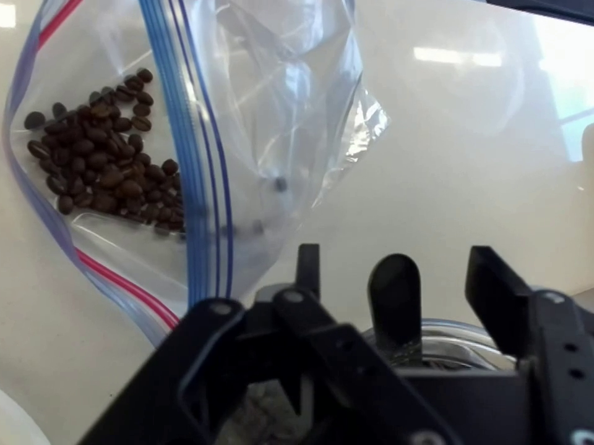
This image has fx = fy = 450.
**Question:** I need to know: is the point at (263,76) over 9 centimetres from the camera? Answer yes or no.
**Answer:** yes

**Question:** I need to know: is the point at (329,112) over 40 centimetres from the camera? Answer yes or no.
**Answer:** no

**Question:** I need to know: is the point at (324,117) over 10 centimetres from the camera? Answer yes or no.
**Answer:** yes

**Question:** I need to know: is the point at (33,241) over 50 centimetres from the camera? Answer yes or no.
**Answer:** no

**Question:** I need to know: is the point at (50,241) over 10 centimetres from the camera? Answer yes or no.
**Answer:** yes

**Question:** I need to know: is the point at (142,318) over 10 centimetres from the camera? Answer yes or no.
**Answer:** yes

